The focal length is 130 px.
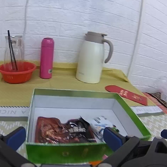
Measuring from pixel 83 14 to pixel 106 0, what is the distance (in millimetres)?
174

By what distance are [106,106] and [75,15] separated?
1.617 feet

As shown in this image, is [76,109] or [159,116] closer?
[76,109]

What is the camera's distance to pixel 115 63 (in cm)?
82.2

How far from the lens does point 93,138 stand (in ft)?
0.979

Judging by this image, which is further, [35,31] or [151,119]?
[35,31]

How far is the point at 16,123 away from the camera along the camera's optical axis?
31.1 cm

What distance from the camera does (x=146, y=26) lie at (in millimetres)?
767

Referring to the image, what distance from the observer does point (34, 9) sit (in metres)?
0.558

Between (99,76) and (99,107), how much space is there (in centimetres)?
26.8

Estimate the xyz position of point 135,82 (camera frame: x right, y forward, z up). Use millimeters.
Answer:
(396, 935, 11)

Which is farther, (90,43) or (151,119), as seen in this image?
(90,43)

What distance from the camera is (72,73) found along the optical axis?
74.1 centimetres

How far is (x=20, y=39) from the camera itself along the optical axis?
50.0cm

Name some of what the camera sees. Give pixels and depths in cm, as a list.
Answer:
- cream thermos jug [91,58]: 63.8 cm
- white snack packet [100,123]: 34.7 cm
- dark red snack packet [61,131]: 30.3 cm
- red envelope [127,94]: 63.8 cm
- pink bottle [46,58]: 59.9 cm
- red basket [17,74]: 48.3 cm

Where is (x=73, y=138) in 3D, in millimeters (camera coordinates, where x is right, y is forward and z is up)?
(-21, 285, -126)

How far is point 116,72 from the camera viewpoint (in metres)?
0.818

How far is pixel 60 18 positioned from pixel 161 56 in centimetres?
80.0
